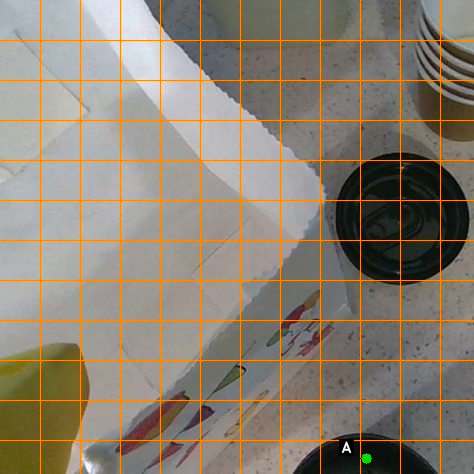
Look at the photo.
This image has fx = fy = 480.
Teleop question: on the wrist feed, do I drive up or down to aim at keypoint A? down
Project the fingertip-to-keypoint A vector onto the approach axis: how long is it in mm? 83
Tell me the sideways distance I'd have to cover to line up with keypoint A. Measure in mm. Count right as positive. 34
